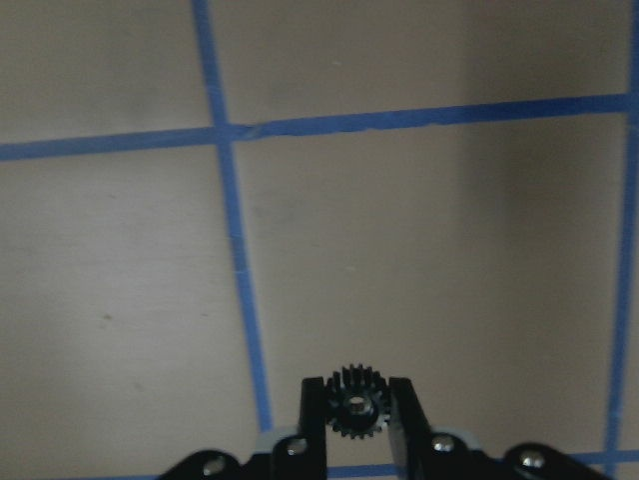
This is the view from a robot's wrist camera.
> Tell which is farther away: the surface at (301, 373) or the surface at (445, 80).
The surface at (301, 373)
> Need depth of the surface at (356, 349) from the camera. A rough figure will do.
300 millimeters
> Tell me how far into the scene the surface at (497, 38) sits, measured from the camera. A rough figure will do.
249 millimeters
> how far away is the surface at (274, 248) from the surface at (497, 38)
A rough figure will do.
171 millimeters
> What's the depth of the surface at (274, 248) in this frame? A rough figure will do.
284 millimeters
> Say how far the surface at (356, 349) is from the surface at (176, 206). A rough figure will do.
144 millimeters
> How far does the camera sit from the surface at (176, 206)? A rough figure will do.
280 millimeters
> what is distance of the surface at (234, 400) to the camera
A rough figure will do.
313 millimeters
